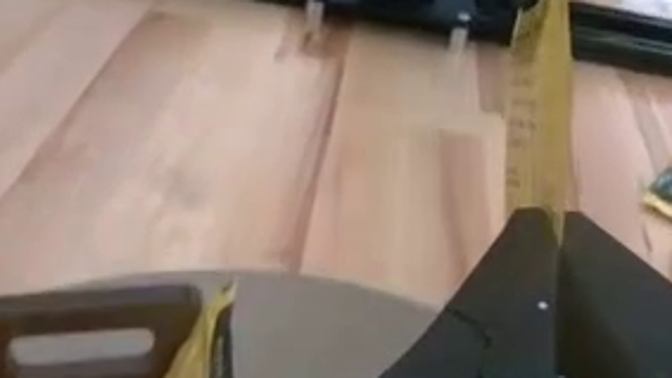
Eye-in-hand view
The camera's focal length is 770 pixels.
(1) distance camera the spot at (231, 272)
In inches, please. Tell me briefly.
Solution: The distance between the lens and the spot at (231, 272) is 14 in.
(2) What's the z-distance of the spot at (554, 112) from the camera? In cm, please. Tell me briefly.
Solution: The camera is separated from the spot at (554, 112) by 11 cm.
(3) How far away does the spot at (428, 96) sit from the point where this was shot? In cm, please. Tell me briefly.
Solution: The spot at (428, 96) has a depth from the camera of 50 cm.
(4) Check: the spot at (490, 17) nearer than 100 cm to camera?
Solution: yep
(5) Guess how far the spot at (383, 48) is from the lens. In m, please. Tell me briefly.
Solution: Seen from the camera, the spot at (383, 48) lies at a depth of 0.54 m.
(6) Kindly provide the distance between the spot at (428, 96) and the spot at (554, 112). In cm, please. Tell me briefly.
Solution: Measured point to point, the spot at (428, 96) and the spot at (554, 112) are 39 cm apart.
